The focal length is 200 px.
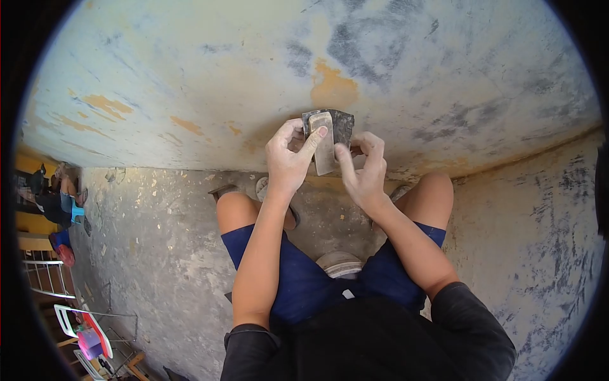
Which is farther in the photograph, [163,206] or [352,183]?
[163,206]

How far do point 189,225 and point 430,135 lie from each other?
1.114 m

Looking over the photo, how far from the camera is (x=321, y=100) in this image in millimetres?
297

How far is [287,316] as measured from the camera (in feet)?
1.193

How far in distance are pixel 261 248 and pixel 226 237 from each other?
113 mm

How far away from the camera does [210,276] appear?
34.25 inches

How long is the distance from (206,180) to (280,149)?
805 mm

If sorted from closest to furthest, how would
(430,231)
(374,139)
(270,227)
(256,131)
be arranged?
(374,139), (270,227), (430,231), (256,131)

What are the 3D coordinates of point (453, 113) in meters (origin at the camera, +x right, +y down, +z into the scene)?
(0.252, -0.137, 0.261)

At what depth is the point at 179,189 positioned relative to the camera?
922mm

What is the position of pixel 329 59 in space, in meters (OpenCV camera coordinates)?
(0.021, -0.163, 0.201)

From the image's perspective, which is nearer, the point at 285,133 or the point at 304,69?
the point at 304,69

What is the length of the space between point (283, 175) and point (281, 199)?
3.9 cm

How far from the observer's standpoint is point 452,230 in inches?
27.20

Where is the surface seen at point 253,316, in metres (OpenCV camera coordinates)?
(-0.112, 0.237, 0.301)

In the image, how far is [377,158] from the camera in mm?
289

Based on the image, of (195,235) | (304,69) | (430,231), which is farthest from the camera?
(195,235)

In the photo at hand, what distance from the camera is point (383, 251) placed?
1.546ft

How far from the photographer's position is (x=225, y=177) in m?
0.918

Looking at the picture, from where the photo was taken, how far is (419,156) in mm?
512

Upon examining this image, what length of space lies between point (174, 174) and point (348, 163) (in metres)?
1.054

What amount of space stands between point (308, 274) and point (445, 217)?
0.357m

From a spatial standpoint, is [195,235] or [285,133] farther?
[195,235]
